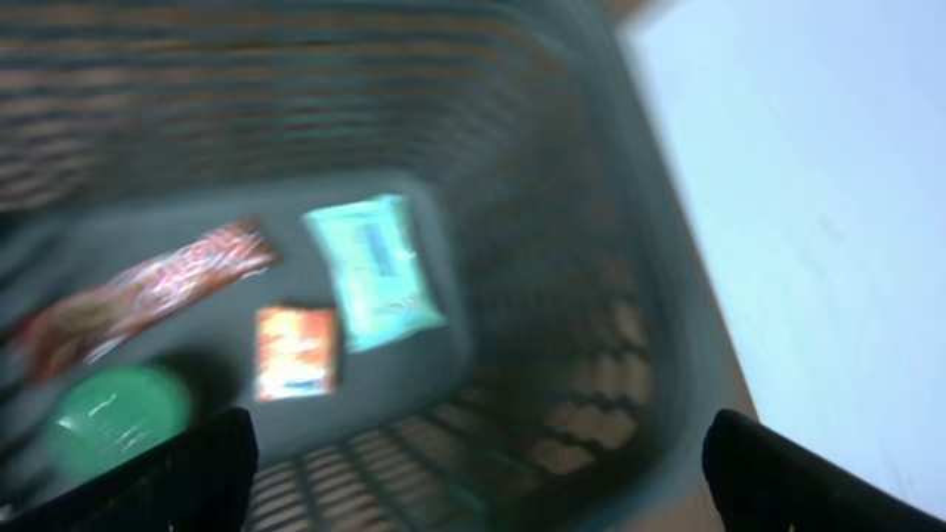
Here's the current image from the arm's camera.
the red snack packet at (96, 318) offset from the fingertips along pointing direction - 0.215 metres
gripper advance to level with the pale teal plastic wipes packet at (359, 229) - 0.336 metres
sideways alignment to the pale teal plastic wipes packet at (359, 229) - Left by 0.106 metres
the red snack packet at (96, 318) sideways correction - Left by 0.270 metres
